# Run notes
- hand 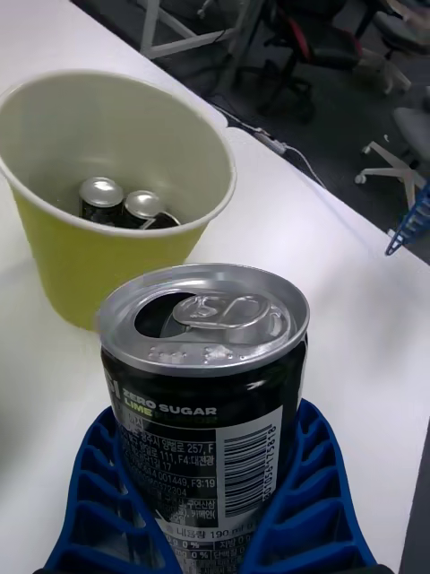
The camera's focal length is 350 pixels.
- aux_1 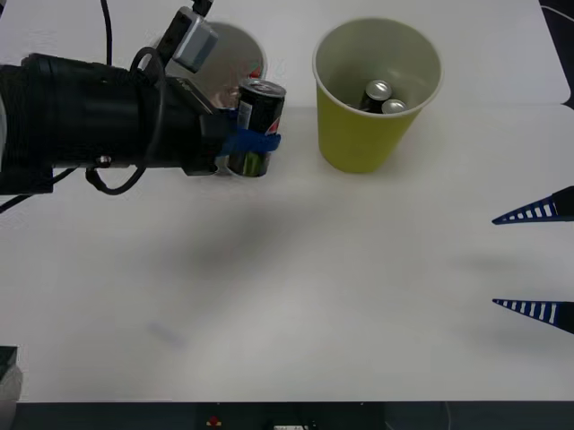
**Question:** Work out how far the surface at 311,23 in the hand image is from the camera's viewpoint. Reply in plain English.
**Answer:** Around 2.18 m.

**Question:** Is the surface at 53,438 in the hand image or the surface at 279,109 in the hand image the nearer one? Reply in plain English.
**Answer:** Looks like the surface at 53,438 in the hand image.

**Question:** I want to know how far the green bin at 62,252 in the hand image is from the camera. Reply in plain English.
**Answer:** 0.30 m from the camera.

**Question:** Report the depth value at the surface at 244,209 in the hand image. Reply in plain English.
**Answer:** Roughly 0.65 m.

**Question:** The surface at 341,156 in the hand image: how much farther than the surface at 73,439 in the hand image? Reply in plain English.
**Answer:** I'd say 2.06 m.

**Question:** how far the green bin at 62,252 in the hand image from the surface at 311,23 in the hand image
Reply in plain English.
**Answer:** My estimate is 2.60 m.

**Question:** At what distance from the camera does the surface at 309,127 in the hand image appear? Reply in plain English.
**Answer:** Somewhere near 2.51 m.

